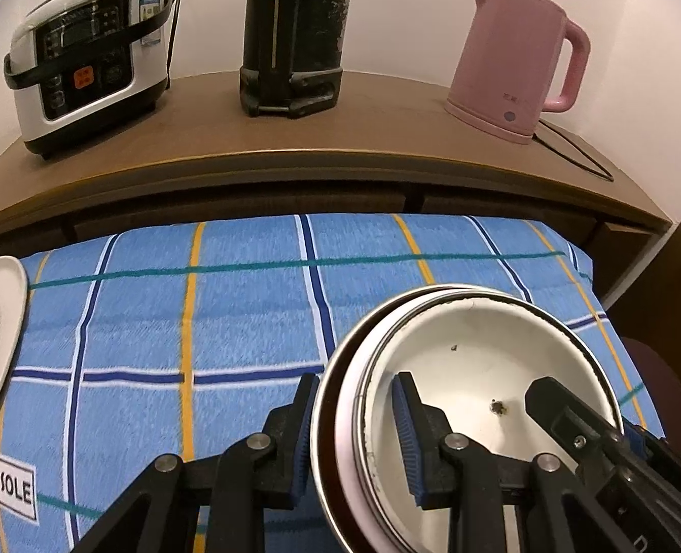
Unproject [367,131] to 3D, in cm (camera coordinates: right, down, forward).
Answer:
(2.4, -13.9, 27.5)

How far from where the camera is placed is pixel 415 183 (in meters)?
0.282

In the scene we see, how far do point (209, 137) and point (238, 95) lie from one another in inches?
5.86

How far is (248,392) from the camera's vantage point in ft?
0.482

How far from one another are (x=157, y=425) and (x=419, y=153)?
0.909 feet

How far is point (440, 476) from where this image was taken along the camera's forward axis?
6.2 centimetres

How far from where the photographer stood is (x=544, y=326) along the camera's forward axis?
0.111 m

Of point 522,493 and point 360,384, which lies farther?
point 360,384

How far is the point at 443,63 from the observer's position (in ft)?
1.724

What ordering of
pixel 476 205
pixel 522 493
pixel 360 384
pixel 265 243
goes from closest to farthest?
pixel 522 493 < pixel 360 384 < pixel 265 243 < pixel 476 205

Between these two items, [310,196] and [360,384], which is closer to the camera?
[360,384]

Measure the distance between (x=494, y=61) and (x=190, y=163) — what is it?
37.5cm

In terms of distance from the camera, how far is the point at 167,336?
0.520ft

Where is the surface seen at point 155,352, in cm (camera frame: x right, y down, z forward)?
(-10.5, 4.1, 15.1)

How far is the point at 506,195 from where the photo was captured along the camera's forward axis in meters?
0.304

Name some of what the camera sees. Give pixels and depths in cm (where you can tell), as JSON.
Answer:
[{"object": "wooden sideboard", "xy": [351, 120], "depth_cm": 29.5}, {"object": "pink kettle", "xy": [518, 54]}, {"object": "rice cooker", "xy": [87, 54]}, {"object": "blue plaid tablecloth", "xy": [173, 318], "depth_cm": 16.7}, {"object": "tall black flask", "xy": [295, 29]}]

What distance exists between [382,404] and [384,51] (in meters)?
0.636

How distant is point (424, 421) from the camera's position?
0.082 m
